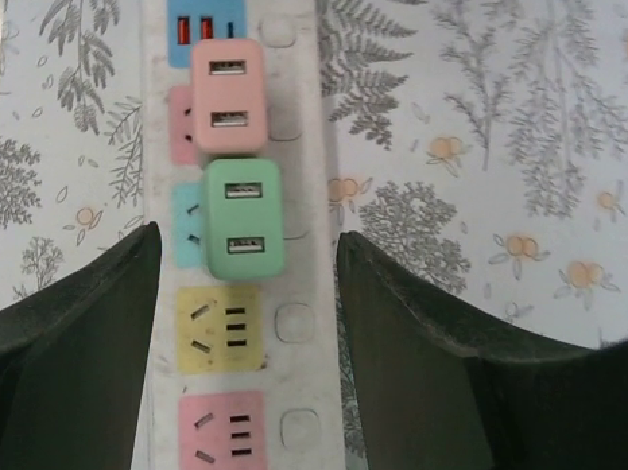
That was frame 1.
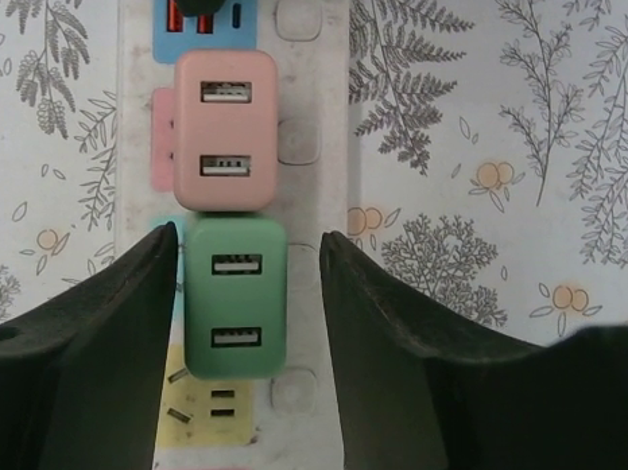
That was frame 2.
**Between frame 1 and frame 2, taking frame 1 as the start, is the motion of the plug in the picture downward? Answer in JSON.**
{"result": "yes"}

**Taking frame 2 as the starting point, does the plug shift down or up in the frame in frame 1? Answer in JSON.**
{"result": "up"}

